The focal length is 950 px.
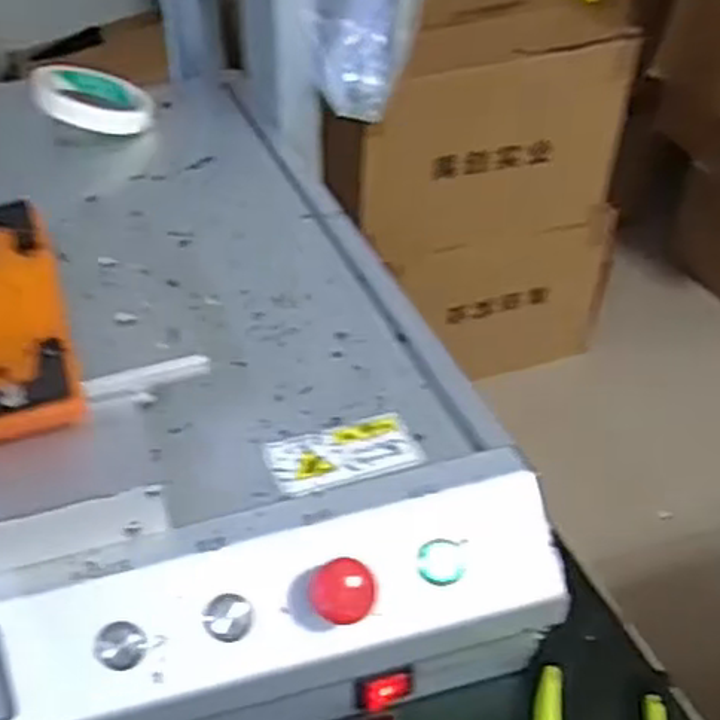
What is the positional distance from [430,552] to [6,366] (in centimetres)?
21.8

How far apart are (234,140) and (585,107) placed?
3.649 ft

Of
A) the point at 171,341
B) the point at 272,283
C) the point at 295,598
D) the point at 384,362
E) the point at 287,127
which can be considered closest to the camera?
the point at 295,598

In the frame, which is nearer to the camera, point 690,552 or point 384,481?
point 384,481

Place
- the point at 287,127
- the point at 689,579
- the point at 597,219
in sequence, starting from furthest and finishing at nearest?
the point at 597,219, the point at 689,579, the point at 287,127

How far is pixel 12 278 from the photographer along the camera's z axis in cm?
50.2

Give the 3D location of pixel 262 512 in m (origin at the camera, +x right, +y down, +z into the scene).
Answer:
(-0.045, 0.070, 0.431)

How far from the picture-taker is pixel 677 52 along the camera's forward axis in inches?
76.94

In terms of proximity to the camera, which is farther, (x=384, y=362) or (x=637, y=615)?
(x=637, y=615)

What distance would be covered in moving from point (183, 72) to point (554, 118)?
39.21 inches

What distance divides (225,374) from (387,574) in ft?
0.50

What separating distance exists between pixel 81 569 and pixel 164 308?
0.15m

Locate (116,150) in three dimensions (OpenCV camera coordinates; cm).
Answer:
(-18.6, -15.7, 73.2)

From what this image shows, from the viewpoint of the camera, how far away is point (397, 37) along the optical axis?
691mm

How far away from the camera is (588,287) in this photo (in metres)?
1.91

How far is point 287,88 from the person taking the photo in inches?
29.01

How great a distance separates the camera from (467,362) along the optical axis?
1921 mm

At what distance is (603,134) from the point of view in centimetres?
175.8

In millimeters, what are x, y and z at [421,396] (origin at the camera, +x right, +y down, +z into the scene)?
(30, 20, 500)

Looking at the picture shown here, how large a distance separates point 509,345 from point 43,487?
5.122 ft

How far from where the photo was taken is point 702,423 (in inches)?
69.93

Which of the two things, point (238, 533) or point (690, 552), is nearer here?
point (238, 533)

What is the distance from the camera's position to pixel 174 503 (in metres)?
0.43
